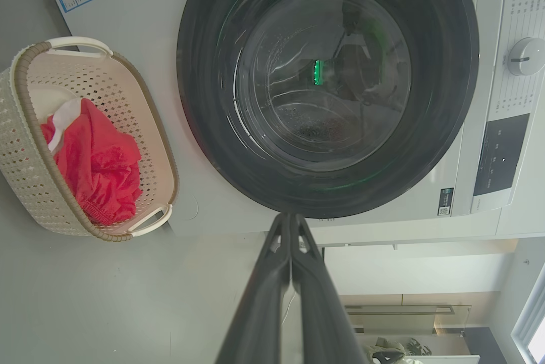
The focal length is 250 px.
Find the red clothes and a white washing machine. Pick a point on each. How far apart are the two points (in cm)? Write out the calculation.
Red clothes: pixel (99, 162), depth: about 36.6 cm
White washing machine: pixel (472, 177), depth: about 42.1 cm
Difference across the image: about 60.8 cm
Depth difference = 42.1 - 36.6 = 5.5 cm
Distance = sqrt(difference across the image^2 + depth difference^2) = sqrt(60.8^2 + 5.5^2) = 61.0 cm
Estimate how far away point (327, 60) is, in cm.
39.6
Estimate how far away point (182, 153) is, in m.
0.49
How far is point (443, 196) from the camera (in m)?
0.45
